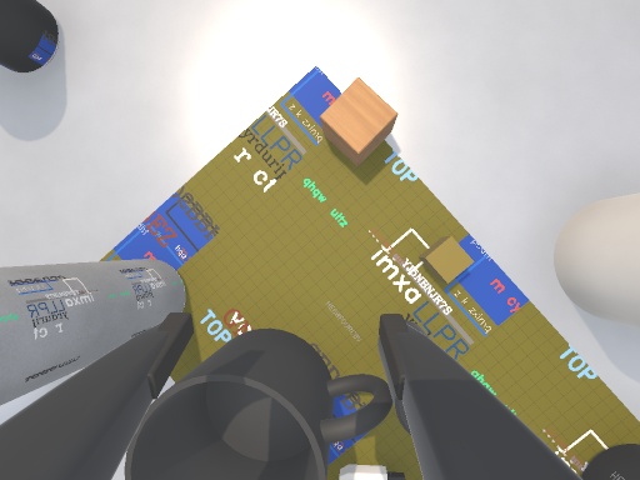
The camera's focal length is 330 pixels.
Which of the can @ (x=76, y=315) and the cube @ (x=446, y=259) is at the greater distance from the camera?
the cube
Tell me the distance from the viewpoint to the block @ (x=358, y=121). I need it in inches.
about 7.8 in
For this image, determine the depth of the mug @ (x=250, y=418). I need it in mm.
about 228 mm
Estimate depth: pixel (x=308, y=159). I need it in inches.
about 9.1 in
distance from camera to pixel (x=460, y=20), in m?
about 0.226 m
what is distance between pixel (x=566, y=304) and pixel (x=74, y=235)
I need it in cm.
about 34.5 cm
